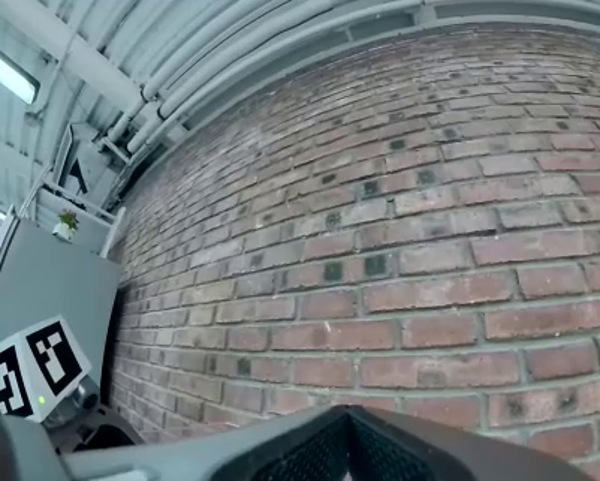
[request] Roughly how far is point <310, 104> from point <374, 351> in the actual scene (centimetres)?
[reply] 84.0 cm
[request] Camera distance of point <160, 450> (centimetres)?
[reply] 4.9 cm
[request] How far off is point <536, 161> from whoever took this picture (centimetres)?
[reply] 29.5 cm
